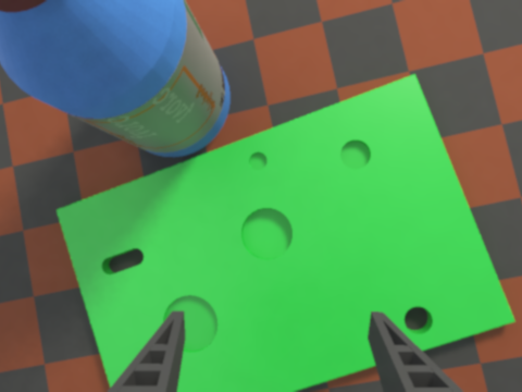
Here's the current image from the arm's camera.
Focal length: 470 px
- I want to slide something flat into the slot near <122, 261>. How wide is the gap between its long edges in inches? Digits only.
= 0.3
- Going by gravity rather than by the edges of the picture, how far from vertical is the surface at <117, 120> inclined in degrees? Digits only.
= 0
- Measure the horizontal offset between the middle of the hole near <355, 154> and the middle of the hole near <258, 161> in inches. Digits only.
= 1.8
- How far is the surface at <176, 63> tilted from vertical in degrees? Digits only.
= 1
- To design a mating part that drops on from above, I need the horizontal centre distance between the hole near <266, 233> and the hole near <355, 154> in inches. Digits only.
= 2.2
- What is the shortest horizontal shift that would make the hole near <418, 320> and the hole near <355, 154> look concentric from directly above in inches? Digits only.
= 3.2
